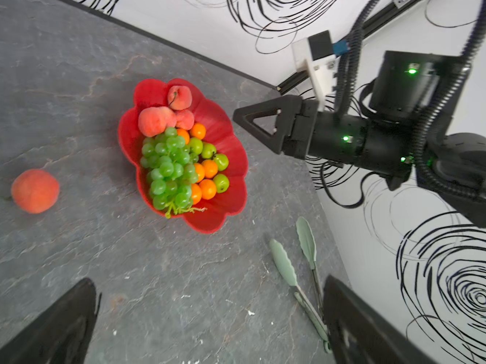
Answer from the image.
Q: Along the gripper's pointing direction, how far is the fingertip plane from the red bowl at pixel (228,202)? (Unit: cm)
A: 27.8 cm.
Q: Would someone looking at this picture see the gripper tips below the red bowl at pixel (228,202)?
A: Yes.
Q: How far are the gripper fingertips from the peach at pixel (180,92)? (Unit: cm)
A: 35.2 cm.
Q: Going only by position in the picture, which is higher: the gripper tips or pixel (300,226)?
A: Pixel (300,226).
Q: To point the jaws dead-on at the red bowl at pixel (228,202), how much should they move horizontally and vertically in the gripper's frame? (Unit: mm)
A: Right by 36 mm, down by 180 mm.
